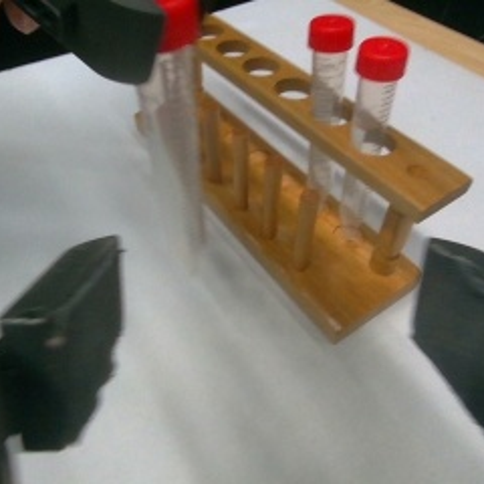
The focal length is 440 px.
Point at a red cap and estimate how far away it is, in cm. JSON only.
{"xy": [382, 57], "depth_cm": 17.9}
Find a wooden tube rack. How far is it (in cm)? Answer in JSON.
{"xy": [345, 277], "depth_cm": 24.9}
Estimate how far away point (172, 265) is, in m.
0.277
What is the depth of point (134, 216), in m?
0.306
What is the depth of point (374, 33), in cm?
47.4
